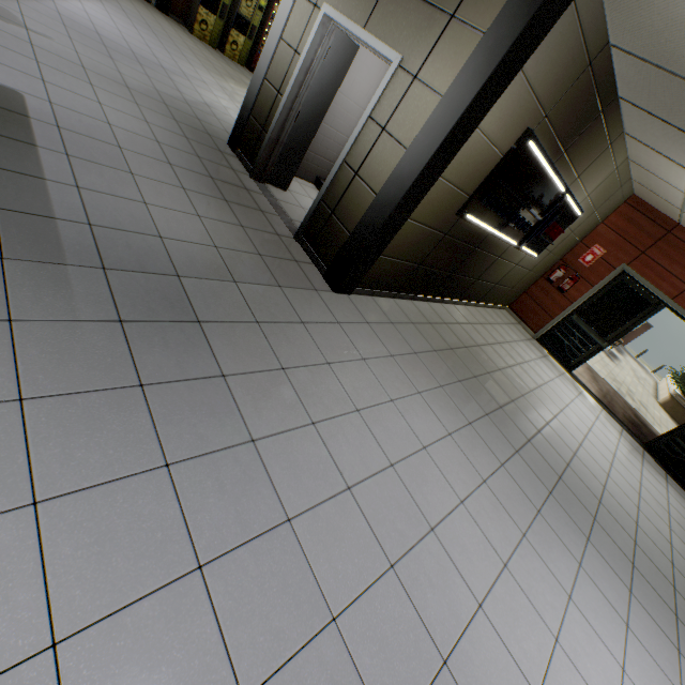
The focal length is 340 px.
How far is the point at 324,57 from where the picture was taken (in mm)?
4273

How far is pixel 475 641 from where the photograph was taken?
6.62 ft

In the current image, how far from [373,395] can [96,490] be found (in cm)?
210

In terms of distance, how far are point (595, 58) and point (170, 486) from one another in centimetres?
501

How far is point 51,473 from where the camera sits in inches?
57.2

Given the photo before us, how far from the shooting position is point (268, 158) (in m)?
4.92

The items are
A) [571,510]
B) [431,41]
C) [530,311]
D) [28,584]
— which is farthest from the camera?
[530,311]

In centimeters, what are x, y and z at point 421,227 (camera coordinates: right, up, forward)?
(91, 133, 396)

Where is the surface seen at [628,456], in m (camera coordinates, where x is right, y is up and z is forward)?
(5.10, -2.03, 6.10)

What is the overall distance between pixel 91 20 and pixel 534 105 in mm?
7421

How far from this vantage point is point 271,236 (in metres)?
4.13

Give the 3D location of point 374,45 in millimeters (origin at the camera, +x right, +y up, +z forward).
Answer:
(321, 3020, 3482)

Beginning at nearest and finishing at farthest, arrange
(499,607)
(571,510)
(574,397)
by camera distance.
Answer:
(499,607), (571,510), (574,397)

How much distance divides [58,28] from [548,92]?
651 cm

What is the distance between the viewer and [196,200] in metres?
3.71

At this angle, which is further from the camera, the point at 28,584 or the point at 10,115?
the point at 10,115

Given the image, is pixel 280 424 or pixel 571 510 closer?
pixel 280 424

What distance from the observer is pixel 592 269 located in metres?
7.40

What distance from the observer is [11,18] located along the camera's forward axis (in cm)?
420

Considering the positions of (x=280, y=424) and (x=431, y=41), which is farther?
(x=431, y=41)

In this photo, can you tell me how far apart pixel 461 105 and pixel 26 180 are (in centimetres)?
347

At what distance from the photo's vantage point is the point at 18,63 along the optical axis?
358cm

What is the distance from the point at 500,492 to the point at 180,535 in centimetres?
278
